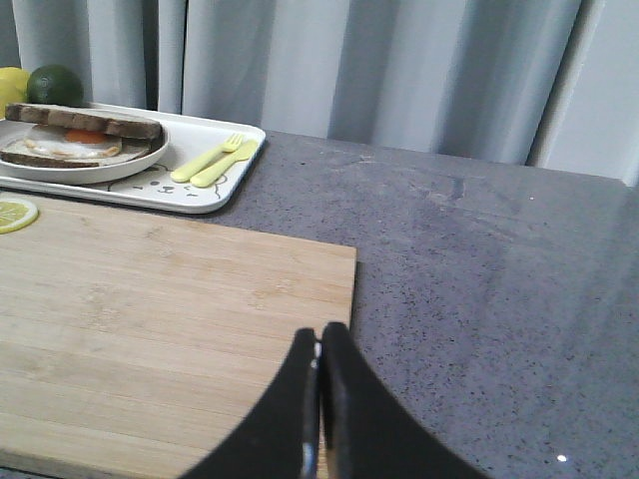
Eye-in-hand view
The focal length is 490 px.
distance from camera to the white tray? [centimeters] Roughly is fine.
52 cm.
